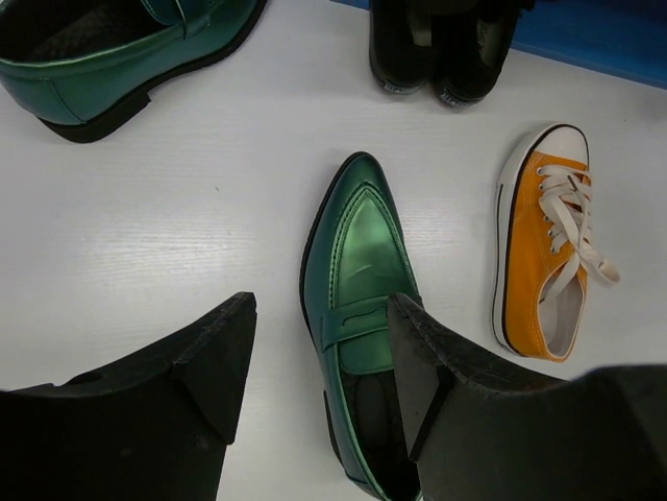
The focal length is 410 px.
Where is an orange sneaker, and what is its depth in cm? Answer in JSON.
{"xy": [547, 256], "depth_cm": 38.6}
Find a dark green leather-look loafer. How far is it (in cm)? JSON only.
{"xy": [355, 265], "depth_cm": 35.7}
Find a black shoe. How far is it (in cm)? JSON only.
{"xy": [473, 37], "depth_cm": 36.3}
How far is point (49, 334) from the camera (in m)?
0.35
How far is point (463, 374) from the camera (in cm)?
7.4
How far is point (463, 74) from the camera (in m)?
0.38
